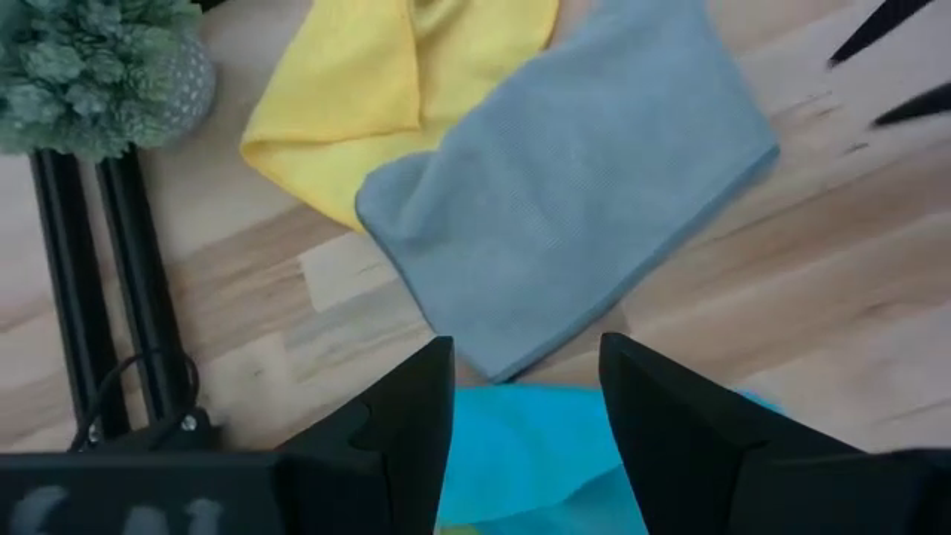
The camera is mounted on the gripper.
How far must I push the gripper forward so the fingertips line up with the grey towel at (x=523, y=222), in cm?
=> 16.5 cm
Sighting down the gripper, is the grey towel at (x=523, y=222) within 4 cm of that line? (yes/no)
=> yes
